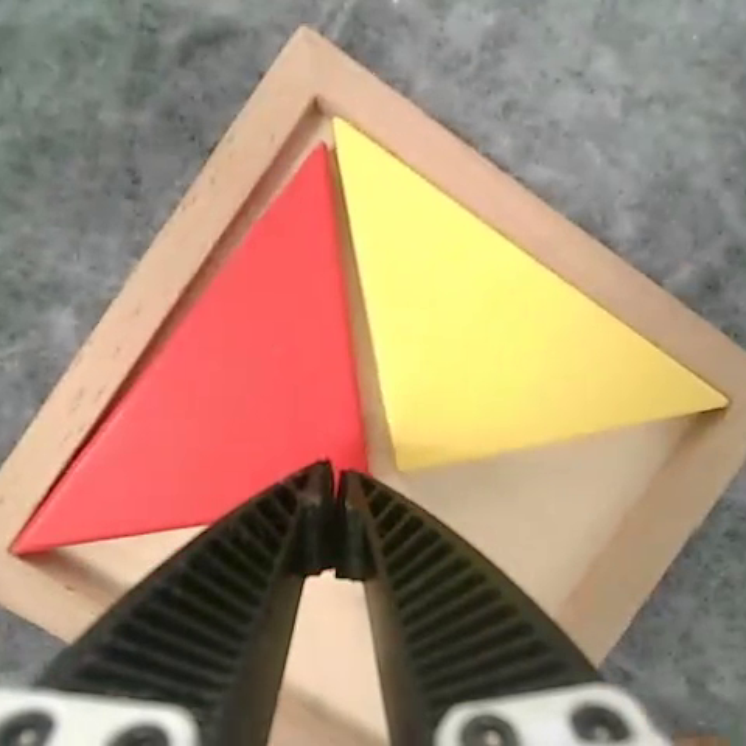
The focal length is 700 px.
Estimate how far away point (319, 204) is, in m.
0.132
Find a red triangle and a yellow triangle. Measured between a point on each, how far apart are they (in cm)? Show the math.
Red triangle: pixel (241, 390), depth ~ 13.2 cm
Yellow triangle: pixel (476, 333), depth ~ 13.6 cm
Gap across the image ~ 4.6 cm
Depth gap = 13.6 - 13.2 = 0.4 cm
Total distance = sqrt(gap across the image**2 + depth gap**2) = sqrt(4.6**2 + 0.4**2) = 4.6 cm
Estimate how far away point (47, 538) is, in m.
0.131
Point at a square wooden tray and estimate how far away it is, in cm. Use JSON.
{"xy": [109, 348], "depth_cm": 13.2}
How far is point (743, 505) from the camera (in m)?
0.153
